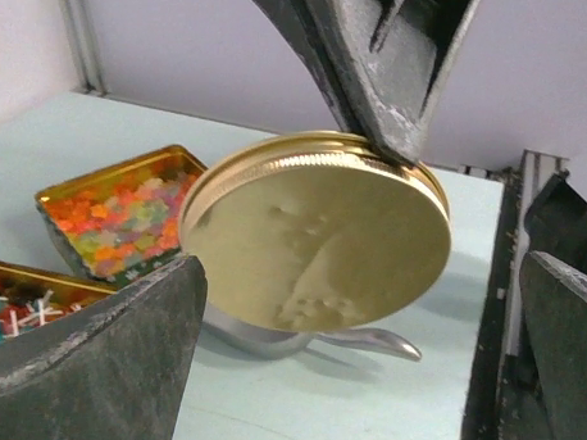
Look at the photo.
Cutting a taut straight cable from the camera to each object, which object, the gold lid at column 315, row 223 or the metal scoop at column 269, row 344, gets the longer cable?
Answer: The metal scoop
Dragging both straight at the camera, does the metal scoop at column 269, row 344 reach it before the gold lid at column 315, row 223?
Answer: No
